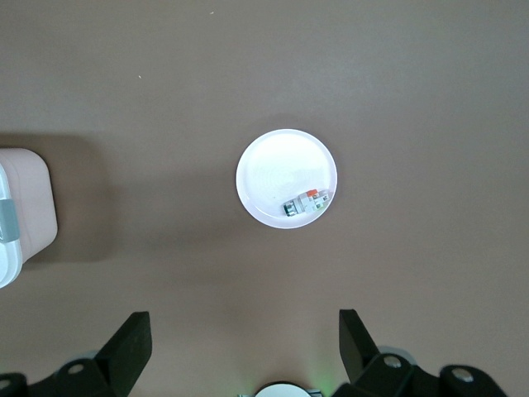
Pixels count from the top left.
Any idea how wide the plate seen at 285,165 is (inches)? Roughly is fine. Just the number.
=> 7
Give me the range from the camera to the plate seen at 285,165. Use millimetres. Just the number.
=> 593
